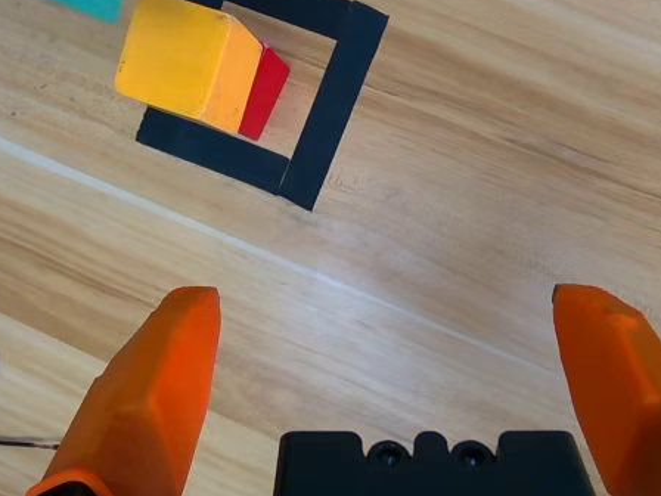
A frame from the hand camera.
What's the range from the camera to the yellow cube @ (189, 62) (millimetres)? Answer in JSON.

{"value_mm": 214}

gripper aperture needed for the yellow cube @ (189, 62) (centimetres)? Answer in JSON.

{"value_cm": 5.1}

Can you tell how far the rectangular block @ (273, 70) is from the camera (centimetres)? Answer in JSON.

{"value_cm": 26.4}

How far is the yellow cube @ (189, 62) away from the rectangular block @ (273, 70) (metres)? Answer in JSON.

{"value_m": 0.057}

